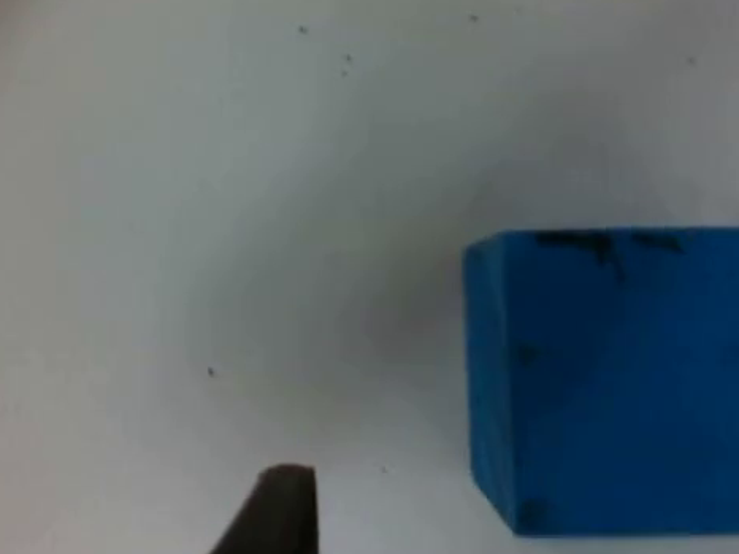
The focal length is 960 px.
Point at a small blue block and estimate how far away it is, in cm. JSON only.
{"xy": [639, 356], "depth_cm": 15.3}
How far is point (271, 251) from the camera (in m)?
0.20
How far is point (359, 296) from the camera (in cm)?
20.2
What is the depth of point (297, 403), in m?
0.20
